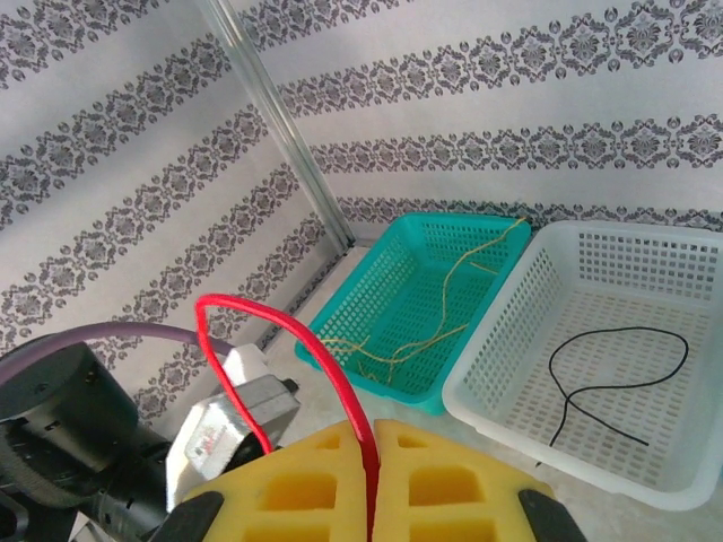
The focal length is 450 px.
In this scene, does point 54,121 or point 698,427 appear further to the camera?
point 54,121

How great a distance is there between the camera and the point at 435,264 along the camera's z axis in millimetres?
846

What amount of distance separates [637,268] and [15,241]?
87.2 cm

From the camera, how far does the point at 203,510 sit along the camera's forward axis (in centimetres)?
5.9

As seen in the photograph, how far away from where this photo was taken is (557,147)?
0.624 m

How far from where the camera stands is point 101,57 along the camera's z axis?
0.660 metres

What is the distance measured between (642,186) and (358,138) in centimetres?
47.4

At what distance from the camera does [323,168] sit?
0.961 m

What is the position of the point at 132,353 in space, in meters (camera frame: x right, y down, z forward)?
(-0.397, 0.136, 0.766)

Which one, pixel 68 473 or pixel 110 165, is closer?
pixel 68 473

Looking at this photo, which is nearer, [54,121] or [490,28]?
[490,28]

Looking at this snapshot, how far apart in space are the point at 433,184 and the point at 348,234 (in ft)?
1.017

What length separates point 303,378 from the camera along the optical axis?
0.790 meters

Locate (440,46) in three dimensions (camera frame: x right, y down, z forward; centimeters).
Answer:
(10.9, -32.0, 61.6)

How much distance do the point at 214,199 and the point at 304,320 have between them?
294mm

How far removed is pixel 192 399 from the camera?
0.864 m

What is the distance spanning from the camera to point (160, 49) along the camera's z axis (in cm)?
72.1

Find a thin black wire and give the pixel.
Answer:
(641, 332)
